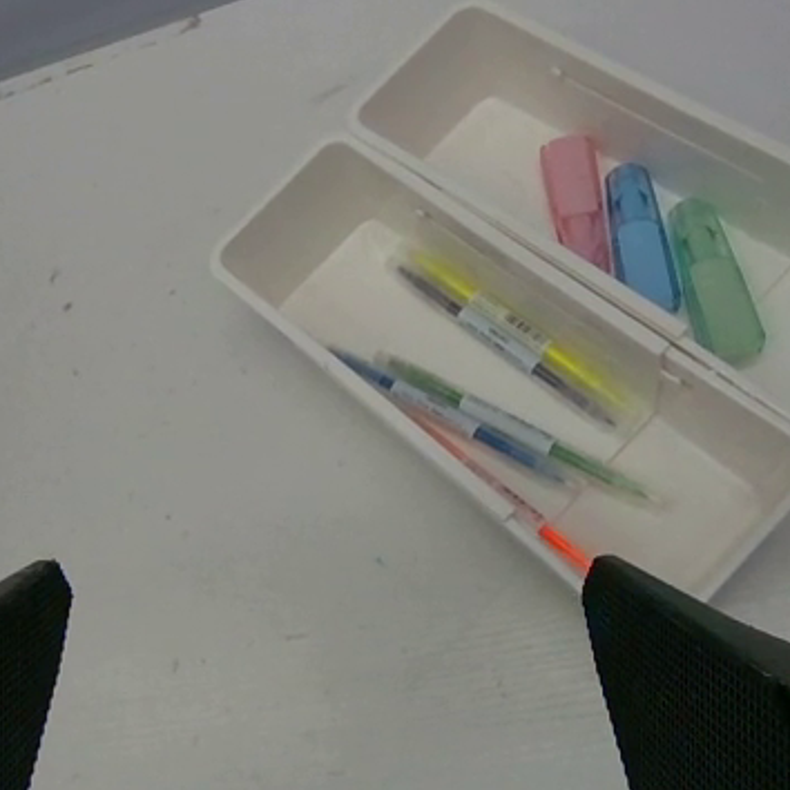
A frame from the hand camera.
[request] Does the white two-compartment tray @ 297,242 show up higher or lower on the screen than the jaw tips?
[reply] The white two-compartment tray @ 297,242 is higher in the image.
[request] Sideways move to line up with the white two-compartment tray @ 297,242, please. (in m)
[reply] 0.02 m left.
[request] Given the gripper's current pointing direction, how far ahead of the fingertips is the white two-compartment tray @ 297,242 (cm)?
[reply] The white two-compartment tray @ 297,242: 30 cm.
